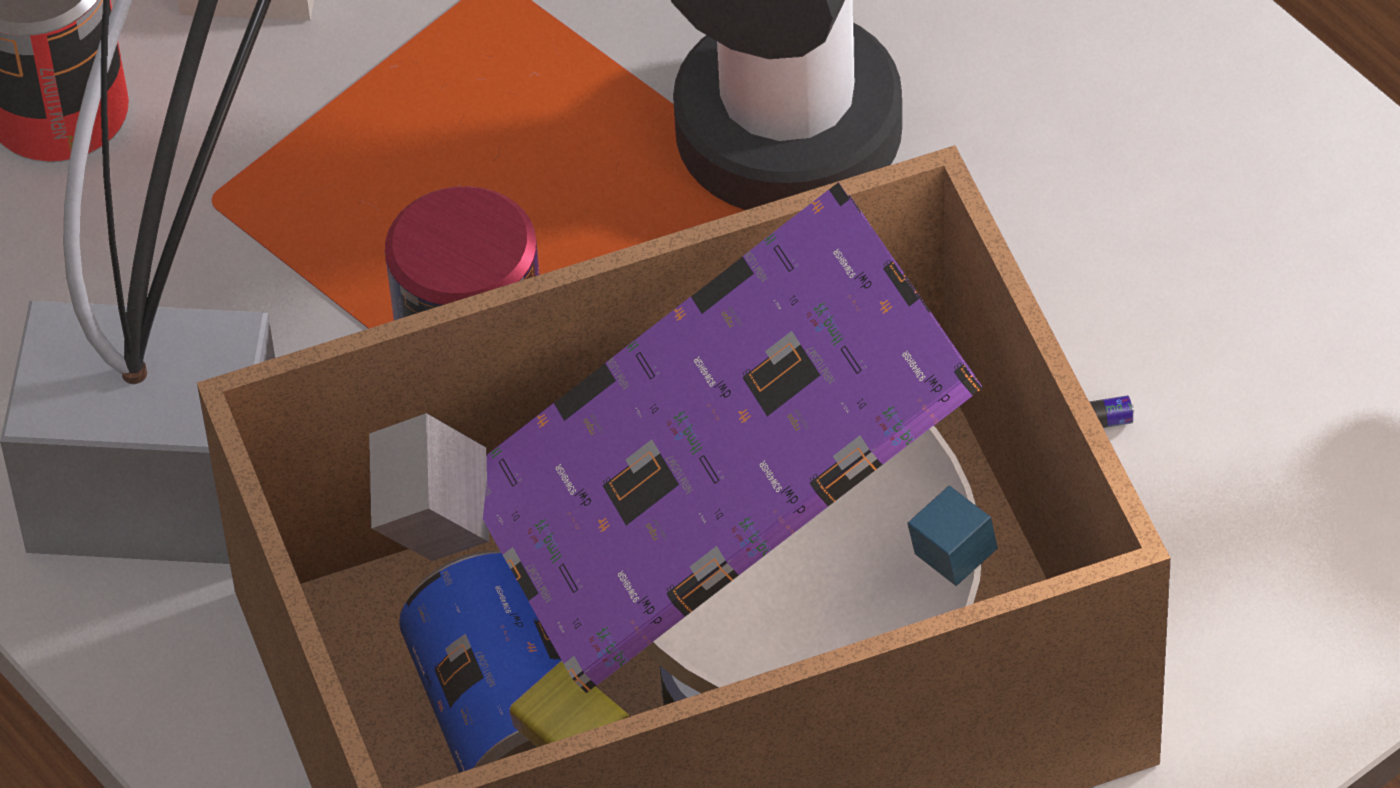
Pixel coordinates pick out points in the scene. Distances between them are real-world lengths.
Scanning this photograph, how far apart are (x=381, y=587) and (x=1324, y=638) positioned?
1.505 feet

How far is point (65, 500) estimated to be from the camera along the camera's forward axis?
270.3cm

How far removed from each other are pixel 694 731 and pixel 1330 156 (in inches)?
22.67

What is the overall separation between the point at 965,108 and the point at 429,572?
39.7 cm

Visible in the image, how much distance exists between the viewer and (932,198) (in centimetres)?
266.7

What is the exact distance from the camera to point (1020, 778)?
260.8 cm

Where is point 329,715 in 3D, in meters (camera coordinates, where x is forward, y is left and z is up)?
(2.474, 0.165, -0.143)

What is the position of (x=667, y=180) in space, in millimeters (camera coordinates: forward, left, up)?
(2870, 17, 110)

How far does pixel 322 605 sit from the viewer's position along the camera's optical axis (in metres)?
2.71

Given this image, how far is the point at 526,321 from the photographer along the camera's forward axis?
2.63 m

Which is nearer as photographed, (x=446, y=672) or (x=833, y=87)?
(x=446, y=672)

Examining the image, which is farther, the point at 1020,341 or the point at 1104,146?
the point at 1104,146

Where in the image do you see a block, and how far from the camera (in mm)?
(428, 487), 2547 mm

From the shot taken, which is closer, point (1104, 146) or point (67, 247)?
point (67, 247)

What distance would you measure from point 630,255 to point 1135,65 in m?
0.40

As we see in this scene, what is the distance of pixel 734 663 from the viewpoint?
2.62m

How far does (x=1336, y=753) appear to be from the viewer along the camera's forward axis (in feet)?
8.68

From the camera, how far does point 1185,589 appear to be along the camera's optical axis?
8.877 feet
